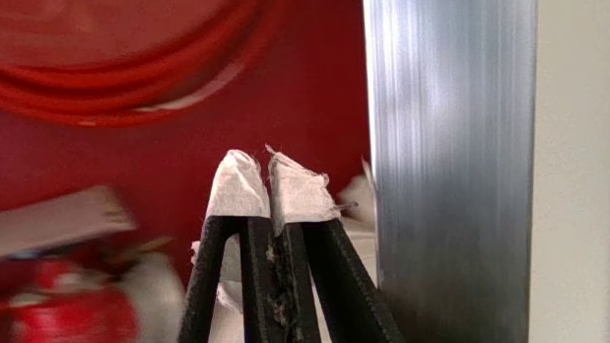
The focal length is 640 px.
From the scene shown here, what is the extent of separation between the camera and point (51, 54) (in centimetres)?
47.7

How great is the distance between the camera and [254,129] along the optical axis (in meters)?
0.70

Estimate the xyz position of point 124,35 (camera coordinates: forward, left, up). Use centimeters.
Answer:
(49.1, 14.5, 10.8)

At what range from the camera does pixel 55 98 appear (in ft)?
1.73

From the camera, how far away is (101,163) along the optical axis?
63.2 cm

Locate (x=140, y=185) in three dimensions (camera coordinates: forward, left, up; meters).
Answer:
(0.654, 0.177, -0.015)

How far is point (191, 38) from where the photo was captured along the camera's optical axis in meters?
0.52

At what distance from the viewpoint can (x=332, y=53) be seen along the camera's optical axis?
0.72 m

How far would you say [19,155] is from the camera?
1.953 feet

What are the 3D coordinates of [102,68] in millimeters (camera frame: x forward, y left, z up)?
(506, 168, 85)

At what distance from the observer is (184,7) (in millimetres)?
498

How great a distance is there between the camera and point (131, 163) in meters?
0.65
